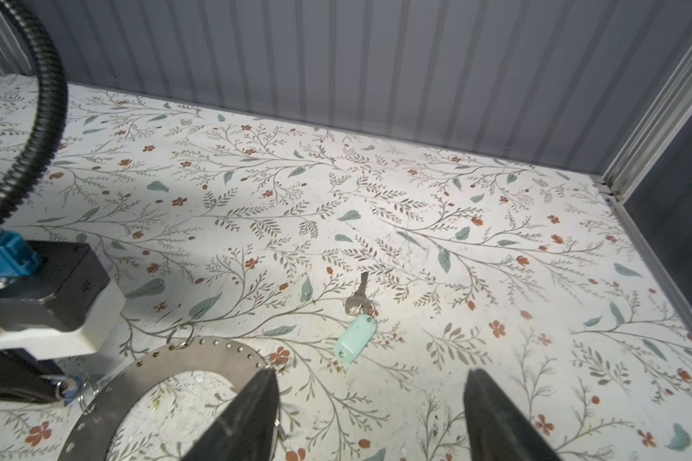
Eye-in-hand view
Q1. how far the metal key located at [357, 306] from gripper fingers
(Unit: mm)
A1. 219

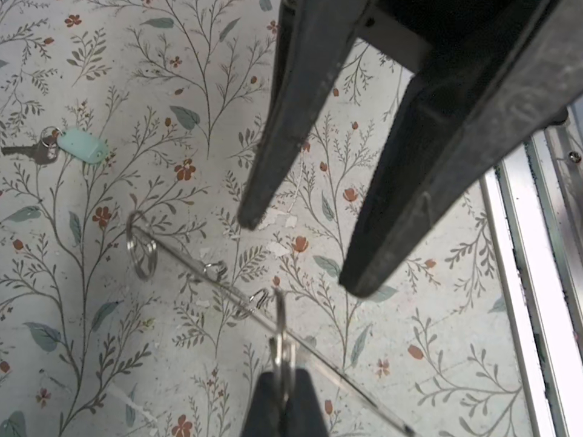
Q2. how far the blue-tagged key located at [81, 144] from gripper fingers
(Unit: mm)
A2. 331

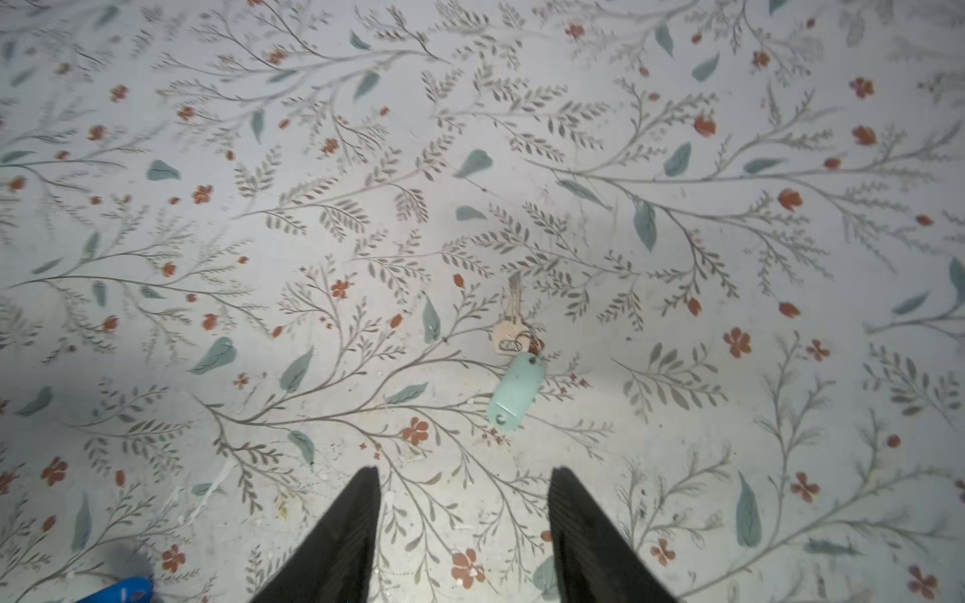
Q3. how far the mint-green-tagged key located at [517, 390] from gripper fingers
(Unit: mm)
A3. 123

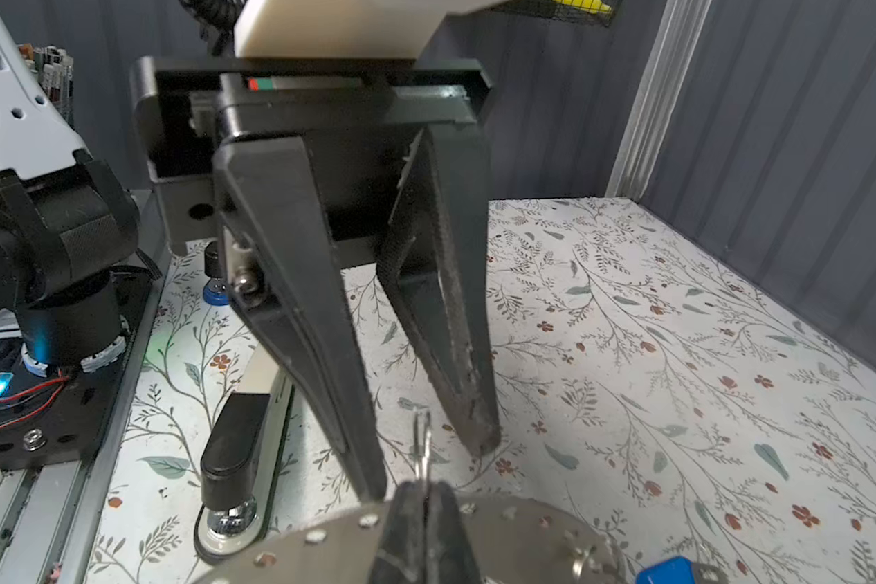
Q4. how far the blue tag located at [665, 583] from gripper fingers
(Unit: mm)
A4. 281

